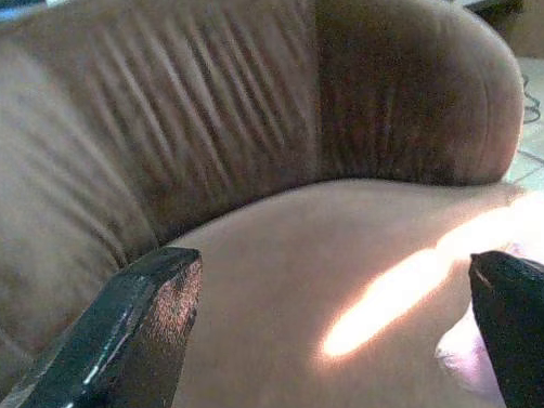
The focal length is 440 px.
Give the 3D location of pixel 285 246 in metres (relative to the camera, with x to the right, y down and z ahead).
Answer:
(0.018, 0.057, 0.589)

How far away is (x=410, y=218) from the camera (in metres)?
0.598

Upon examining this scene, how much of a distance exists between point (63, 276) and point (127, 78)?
30.3 centimetres

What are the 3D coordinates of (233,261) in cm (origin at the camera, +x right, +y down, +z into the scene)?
(-5.0, 7.6, 58.9)

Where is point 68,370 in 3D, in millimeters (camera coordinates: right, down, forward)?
(-28, 23, 61)

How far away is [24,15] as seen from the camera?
0.661m

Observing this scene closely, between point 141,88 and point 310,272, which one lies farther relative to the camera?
point 141,88

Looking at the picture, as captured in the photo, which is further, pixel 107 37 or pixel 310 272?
pixel 107 37

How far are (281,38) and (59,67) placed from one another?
333mm

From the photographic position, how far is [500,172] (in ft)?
2.226

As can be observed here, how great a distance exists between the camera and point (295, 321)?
0.457 metres

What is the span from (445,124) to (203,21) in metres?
0.411

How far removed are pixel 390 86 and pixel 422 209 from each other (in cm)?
20.5

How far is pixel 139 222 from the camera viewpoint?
667mm

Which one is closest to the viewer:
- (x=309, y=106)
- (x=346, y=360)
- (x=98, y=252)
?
(x=346, y=360)

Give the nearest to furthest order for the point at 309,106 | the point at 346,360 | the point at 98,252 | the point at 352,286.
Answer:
the point at 346,360
the point at 352,286
the point at 98,252
the point at 309,106

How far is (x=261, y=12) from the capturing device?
733mm

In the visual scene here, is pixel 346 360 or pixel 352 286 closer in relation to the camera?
pixel 346 360

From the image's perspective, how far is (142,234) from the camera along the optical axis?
2.201ft

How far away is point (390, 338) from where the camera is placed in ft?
1.384

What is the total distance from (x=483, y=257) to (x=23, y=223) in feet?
1.697

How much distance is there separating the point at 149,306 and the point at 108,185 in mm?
597

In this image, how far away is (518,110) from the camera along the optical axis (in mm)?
639
